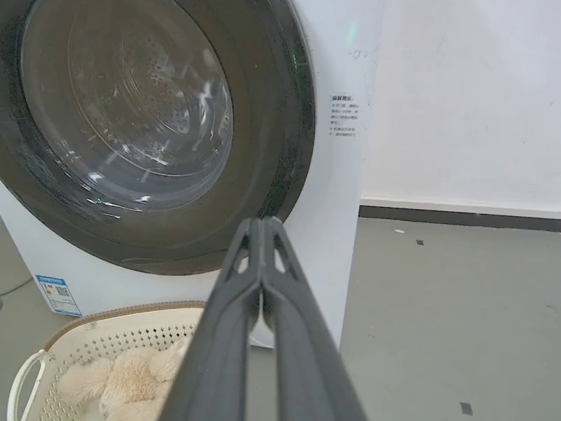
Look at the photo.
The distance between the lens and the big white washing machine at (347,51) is 0.35 m.
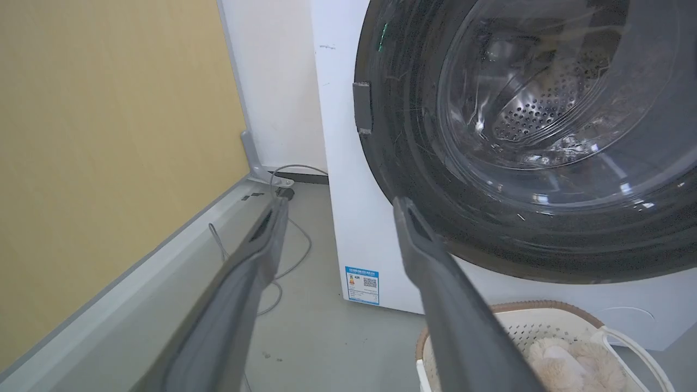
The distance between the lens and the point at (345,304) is 0.63 m.
